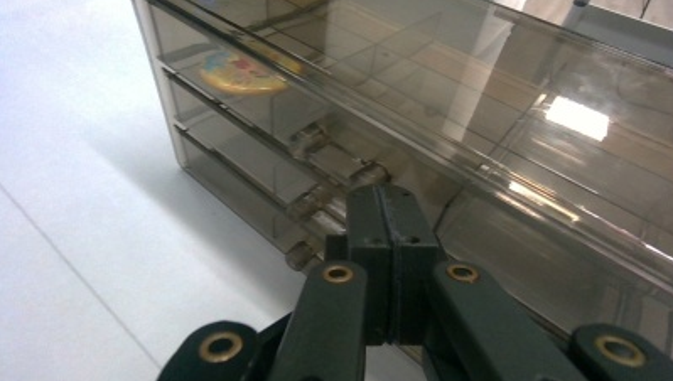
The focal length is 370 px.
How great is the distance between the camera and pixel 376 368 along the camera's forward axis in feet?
0.518

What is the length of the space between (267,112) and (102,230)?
120 millimetres

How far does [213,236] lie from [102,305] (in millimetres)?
57

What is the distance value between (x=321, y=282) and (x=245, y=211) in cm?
13.7

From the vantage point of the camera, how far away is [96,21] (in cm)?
34.0

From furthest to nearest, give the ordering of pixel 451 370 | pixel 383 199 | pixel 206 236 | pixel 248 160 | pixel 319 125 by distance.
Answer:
pixel 206 236 → pixel 248 160 → pixel 319 125 → pixel 383 199 → pixel 451 370

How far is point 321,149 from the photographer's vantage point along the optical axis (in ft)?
0.424

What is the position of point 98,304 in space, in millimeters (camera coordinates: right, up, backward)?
(-108, -52, -166)

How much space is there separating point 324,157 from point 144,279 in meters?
0.113

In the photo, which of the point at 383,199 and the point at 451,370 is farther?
the point at 383,199

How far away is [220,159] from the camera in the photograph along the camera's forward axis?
185mm

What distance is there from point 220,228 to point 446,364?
0.157 metres

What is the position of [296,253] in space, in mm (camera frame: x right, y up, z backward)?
(-19, -29, -168)

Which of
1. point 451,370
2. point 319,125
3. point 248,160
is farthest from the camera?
point 248,160

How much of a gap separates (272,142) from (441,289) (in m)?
0.101

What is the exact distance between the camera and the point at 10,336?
154 millimetres

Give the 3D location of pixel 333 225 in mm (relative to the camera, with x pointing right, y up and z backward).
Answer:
(-1, -13, -141)

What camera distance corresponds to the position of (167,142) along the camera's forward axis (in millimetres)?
241

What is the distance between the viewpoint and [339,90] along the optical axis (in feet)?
0.382

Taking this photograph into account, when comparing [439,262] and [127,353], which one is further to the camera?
[127,353]

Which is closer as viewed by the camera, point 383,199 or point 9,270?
point 383,199

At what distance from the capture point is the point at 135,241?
189 millimetres

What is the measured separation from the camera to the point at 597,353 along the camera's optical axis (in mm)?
52
